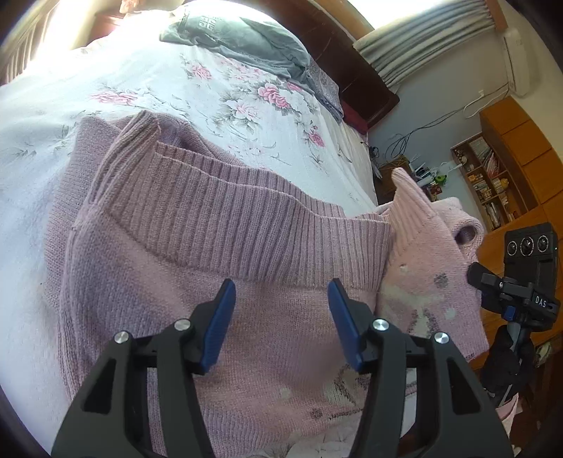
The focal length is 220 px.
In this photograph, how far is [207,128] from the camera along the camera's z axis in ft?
1.438

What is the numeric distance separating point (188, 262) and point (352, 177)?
2.764 feet

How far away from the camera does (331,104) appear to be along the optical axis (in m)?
1.136

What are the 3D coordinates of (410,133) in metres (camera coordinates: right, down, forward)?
(1.357, -1.035, 1.841)

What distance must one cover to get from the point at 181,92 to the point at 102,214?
0.519 meters

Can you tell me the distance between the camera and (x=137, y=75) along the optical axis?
1.095 ft

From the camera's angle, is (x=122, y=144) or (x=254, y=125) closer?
(x=122, y=144)

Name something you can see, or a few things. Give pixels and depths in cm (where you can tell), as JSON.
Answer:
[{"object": "white floral bedspread", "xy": [218, 92], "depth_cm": 57.5}, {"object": "pink knitted sweater", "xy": [218, 254], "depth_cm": 14.7}, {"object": "grey folded garment", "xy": [239, 39]}]

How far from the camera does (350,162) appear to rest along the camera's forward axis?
40.38 inches

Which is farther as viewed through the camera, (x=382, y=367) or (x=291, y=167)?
(x=291, y=167)

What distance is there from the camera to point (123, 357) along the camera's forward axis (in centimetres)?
5.1

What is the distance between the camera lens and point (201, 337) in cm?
7.1

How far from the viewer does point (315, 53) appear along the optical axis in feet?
3.728

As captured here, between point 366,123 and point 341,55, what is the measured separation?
0.596 m

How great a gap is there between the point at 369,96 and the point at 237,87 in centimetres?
131.9

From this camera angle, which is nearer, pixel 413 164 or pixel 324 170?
pixel 324 170

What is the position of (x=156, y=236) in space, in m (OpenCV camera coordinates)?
(-0.080, 0.003, 0.120)

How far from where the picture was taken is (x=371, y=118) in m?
1.618
